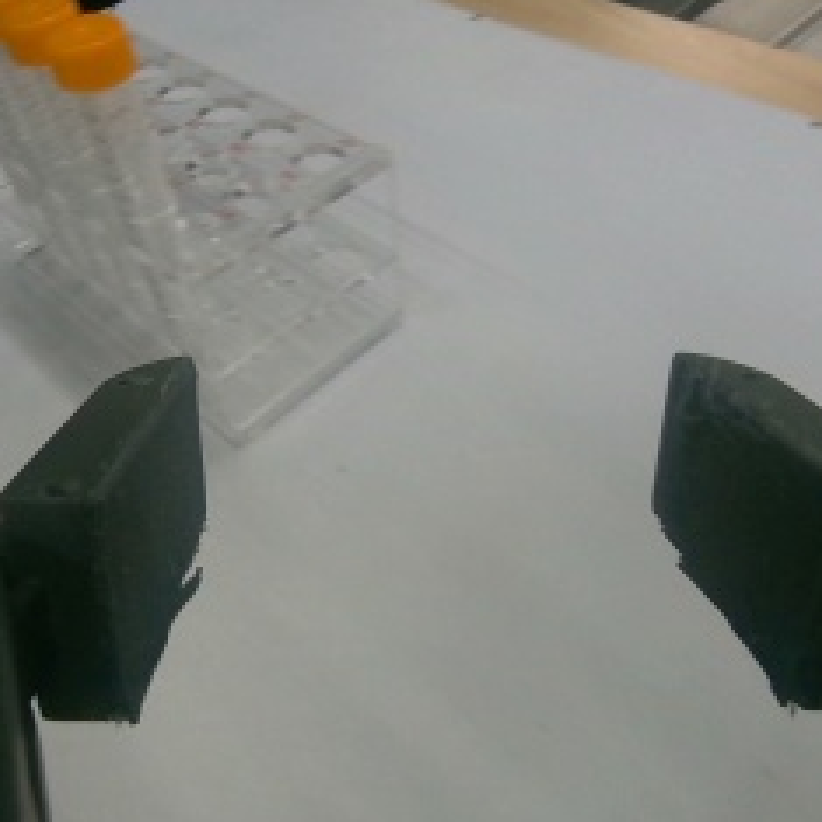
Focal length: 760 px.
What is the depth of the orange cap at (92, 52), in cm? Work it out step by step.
Actual size ≈ 2.0 cm
Edges: (54, 66), (131, 40)
Size in the image = √((131 - 54)² + (66 - 40)²) = 81 px
Distance from the camera = focal length · actual size / size in the image = 760 · 2.0 / 81 = 18.8 cm
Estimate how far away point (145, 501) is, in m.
0.08
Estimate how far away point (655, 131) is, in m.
0.35
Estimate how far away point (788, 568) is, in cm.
7.9
